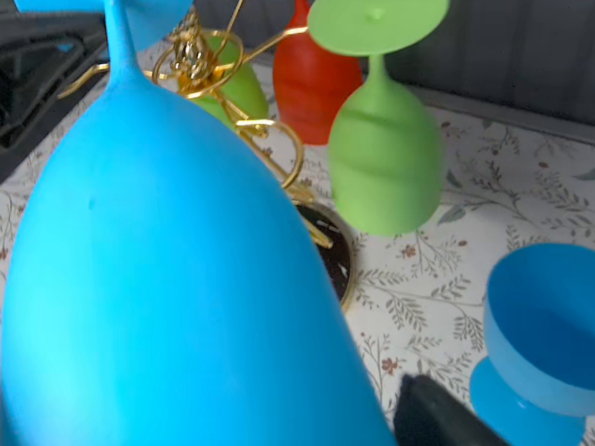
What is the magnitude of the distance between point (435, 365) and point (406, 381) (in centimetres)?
39.7

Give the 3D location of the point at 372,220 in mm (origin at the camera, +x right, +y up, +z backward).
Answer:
(51, 5, -379)

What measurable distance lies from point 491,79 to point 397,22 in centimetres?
40.0

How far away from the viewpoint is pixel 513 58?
0.586 metres

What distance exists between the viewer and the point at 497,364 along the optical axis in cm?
36.2

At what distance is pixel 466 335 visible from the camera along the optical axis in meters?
0.495

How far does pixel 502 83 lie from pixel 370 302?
309mm

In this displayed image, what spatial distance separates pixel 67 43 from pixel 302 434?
0.524 feet

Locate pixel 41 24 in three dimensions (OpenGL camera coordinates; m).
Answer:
(-0.098, 0.071, -0.151)

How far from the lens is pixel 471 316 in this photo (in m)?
0.502

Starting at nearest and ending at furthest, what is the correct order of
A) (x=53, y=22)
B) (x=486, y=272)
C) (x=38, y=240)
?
1. (x=38, y=240)
2. (x=53, y=22)
3. (x=486, y=272)

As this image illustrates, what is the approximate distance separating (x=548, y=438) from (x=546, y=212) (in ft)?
0.650

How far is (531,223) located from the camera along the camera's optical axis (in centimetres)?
54.1

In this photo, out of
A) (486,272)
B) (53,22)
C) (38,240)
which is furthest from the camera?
(486,272)

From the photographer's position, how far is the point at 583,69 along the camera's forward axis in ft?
1.840

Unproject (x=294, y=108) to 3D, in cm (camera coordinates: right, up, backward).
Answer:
(-0.5, 9.9, -42.4)

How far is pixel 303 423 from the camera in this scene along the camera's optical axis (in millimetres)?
74

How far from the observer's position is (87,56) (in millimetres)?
172

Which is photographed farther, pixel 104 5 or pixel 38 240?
pixel 104 5

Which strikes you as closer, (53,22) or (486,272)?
(53,22)

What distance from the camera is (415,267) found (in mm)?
532

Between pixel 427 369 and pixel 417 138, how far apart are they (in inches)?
8.97
